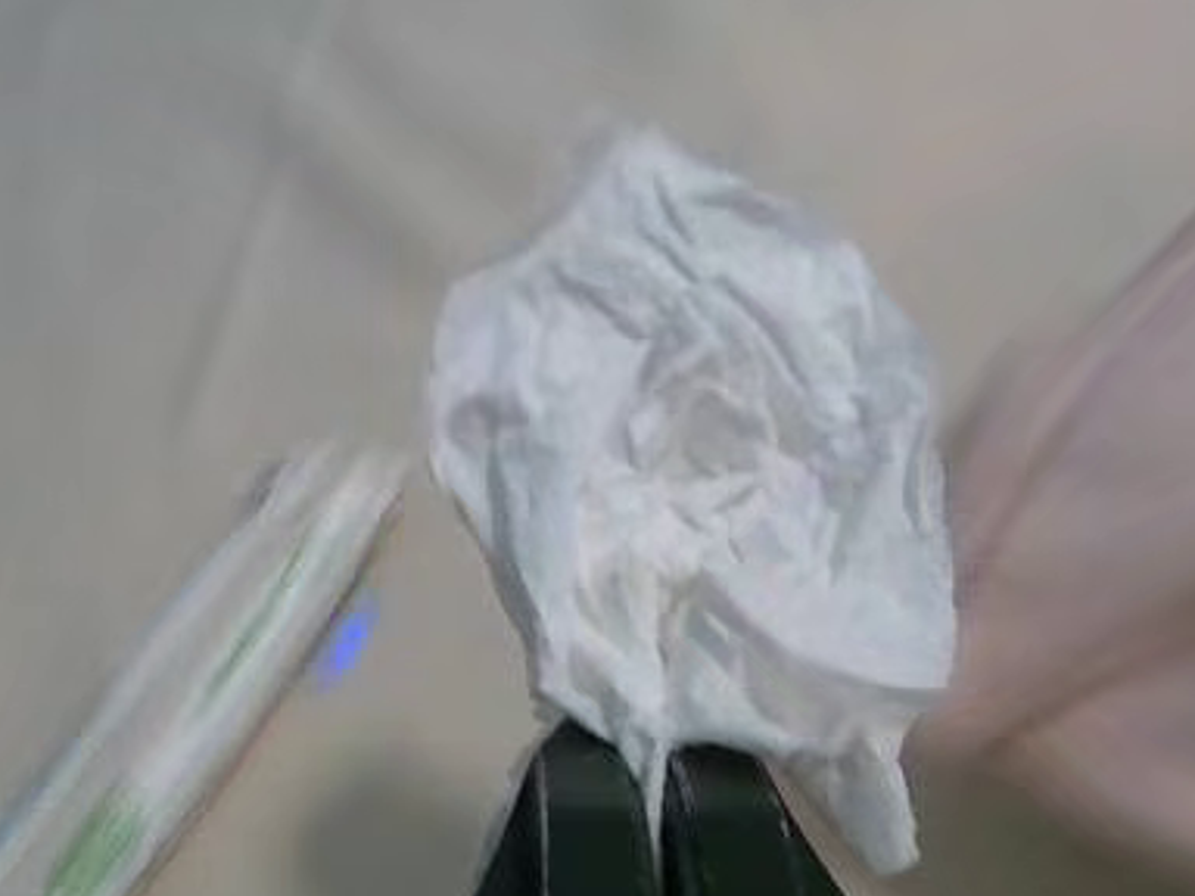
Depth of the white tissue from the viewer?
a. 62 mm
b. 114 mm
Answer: b.
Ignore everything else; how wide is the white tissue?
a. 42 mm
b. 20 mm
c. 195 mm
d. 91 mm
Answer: a.
